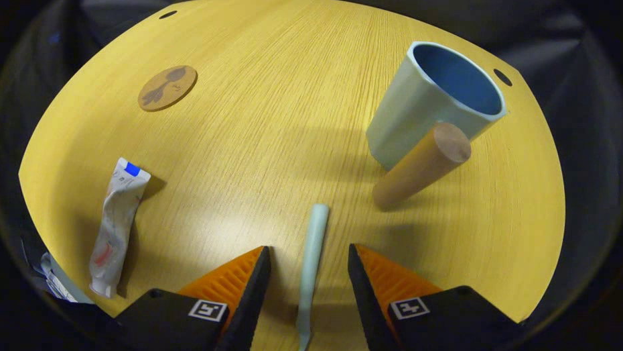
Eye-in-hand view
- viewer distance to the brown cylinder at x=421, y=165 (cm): 9
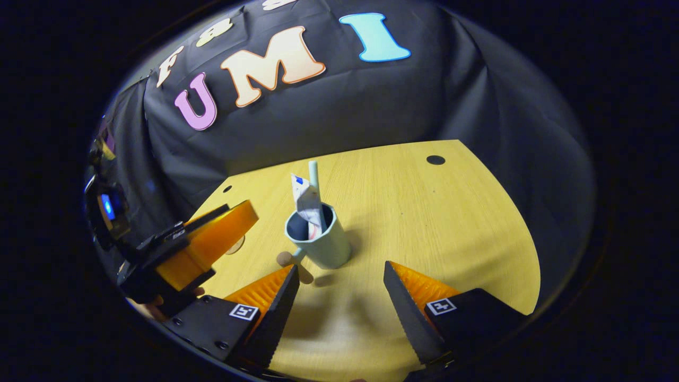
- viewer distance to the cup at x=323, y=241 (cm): 21
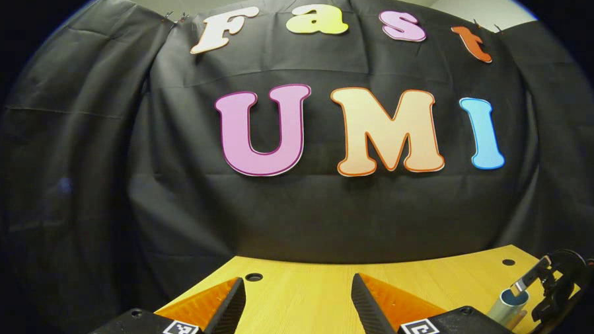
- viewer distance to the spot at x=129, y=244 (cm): 57
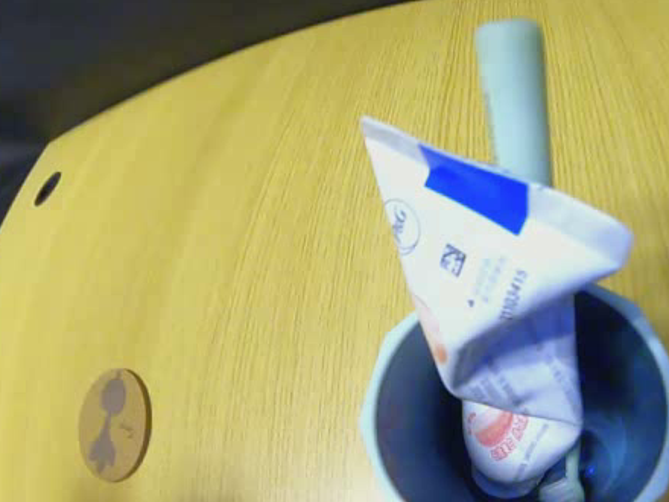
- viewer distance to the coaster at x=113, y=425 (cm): 30
